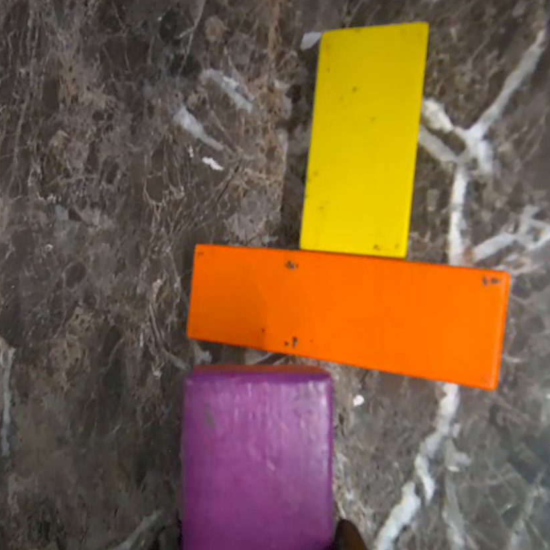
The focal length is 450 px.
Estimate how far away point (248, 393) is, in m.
0.09
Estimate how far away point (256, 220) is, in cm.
15.1
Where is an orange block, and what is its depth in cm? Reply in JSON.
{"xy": [347, 313], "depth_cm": 12.6}
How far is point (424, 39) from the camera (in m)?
0.12
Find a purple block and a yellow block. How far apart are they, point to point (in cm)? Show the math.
Purple block: pixel (257, 454), depth ~ 8.7 cm
Yellow block: pixel (365, 137), depth ~ 12.5 cm
Gap across the image ~ 7.7 cm
Depth gap = 12.5 - 8.7 = 3.8 cm
Distance = sqrt(gap across the image**2 + depth gap**2) = sqrt(7.7**2 + 3.8**2) = 8.6 cm
